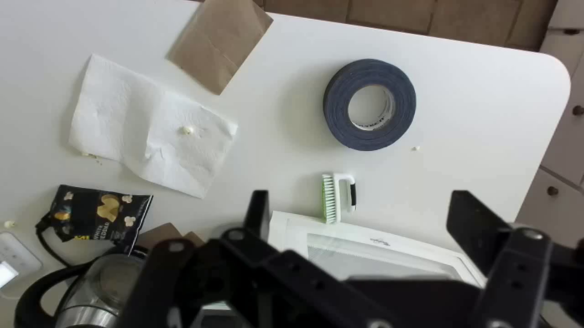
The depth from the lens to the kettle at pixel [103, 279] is 25 in.
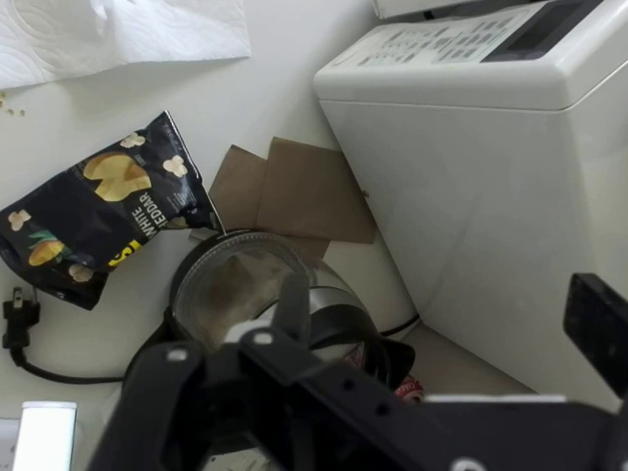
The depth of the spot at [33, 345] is 18 in.
